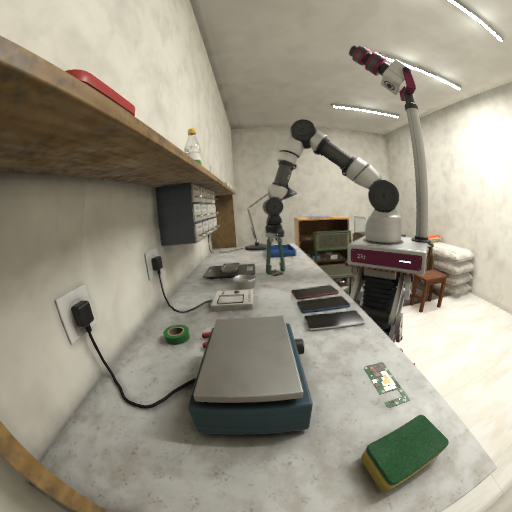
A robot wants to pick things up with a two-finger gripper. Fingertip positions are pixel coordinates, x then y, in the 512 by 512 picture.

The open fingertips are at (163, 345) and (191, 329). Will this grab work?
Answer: Yes

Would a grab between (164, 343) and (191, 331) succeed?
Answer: Yes

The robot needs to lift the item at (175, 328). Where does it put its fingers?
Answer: [[160, 339], [194, 332]]

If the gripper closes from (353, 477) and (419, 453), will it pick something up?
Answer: No

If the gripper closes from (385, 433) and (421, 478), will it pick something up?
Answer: Yes

